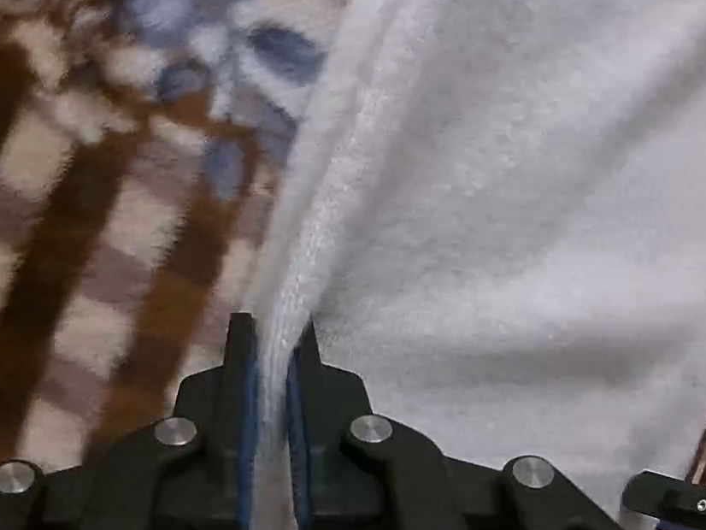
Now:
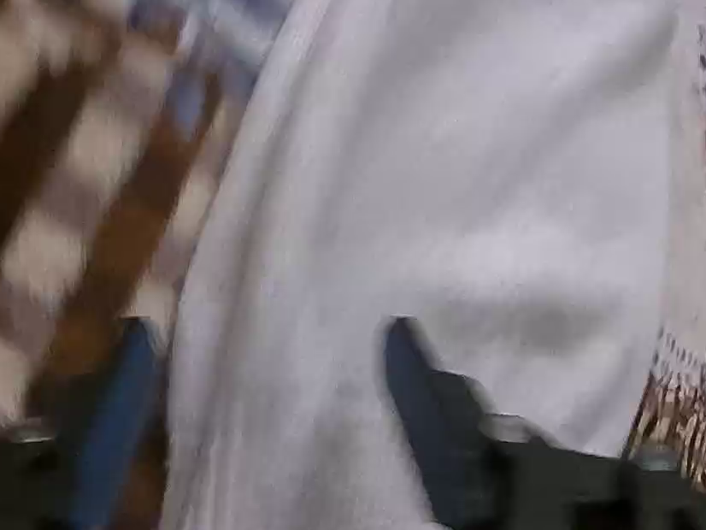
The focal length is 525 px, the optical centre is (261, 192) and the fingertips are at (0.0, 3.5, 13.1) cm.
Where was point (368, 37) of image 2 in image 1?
[408, 76]
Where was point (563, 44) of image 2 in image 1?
[614, 57]
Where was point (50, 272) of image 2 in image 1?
[100, 343]
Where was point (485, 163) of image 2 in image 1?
[537, 196]
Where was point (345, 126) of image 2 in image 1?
[386, 173]
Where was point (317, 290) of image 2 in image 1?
[361, 344]
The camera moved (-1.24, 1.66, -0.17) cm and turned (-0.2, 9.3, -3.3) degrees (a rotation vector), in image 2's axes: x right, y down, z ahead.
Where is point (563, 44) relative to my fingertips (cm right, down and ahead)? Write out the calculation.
In image 1: (614, 57)
Lens distortion: too large to triangulate
Estimated depth ≈ 20.3 cm
Right of the camera ≈ 13.7 cm
Down from the camera ≈ -6.7 cm
From the fingertips = (right, down, depth) - fingertips = (13.7, -6.7, 20.3) - (0.0, 3.5, 13.1) = (13.7, -10.2, 7.2) cm
Between the fingers? no
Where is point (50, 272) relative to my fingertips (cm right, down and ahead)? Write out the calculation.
In image 1: (100, 343)
Lens distortion: large, but it mostly cancels out here
Corrected for the turn = (100, 343) rotated by (0.2, -9.3, 3.3) degrees = (-8, 339)
Shift in y = 339 - 272 = 67 px
Pixels from centre = 339 - 192 = 147 px
Depth = (focal length · move down - pixels from centre · move ahead) / shift = (525 · 1.66 - 147 · (-0.17)) / 67 = (871.5 - (-24.99)) / 67 = 896.49 / 67 = 13.4 cm
Right of the camera ≈ -5.8 cm
Down from the camera ≈ 2.2 cm
From the fingertips = (right, down, depth) - fingertips = (-5.8, 2.2, 13.4) - (0.0, 3.5, 13.1) = (-5.8, -1.3, 0.3) cm
Between the fingers? no
